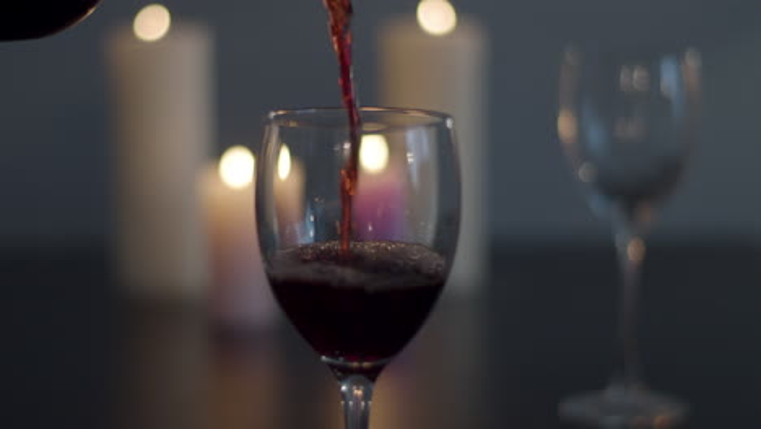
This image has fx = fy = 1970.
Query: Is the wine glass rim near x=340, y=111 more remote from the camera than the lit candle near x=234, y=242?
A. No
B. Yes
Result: A. No
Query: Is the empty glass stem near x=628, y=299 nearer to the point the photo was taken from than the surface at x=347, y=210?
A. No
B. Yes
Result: A. No
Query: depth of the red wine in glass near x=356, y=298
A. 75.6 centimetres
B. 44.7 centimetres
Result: A. 75.6 centimetres
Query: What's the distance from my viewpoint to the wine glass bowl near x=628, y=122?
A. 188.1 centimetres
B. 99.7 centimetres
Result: B. 99.7 centimetres
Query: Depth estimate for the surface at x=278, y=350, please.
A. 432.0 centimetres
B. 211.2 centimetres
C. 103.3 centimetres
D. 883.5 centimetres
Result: C. 103.3 centimetres
